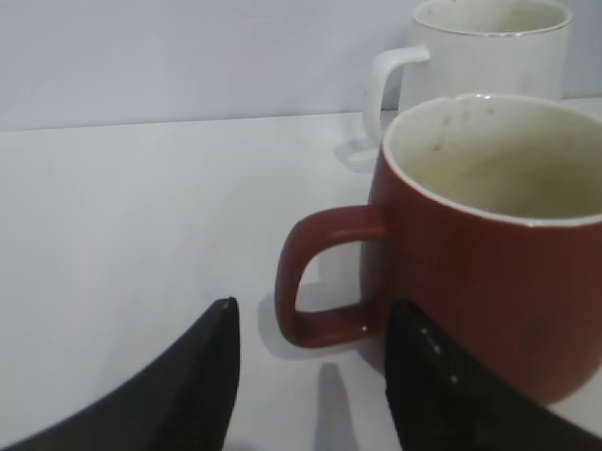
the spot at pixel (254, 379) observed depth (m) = 0.171
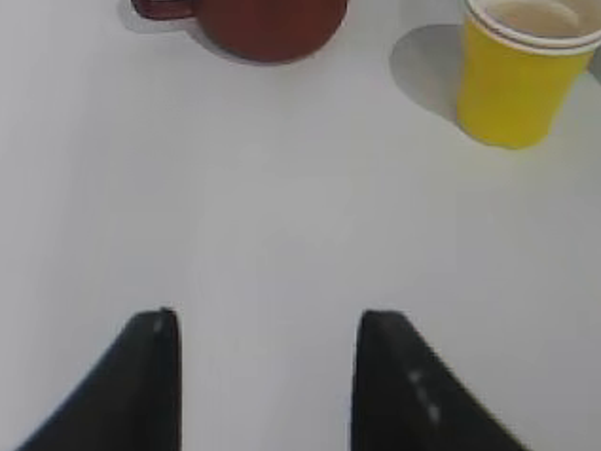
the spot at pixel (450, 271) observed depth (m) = 0.425
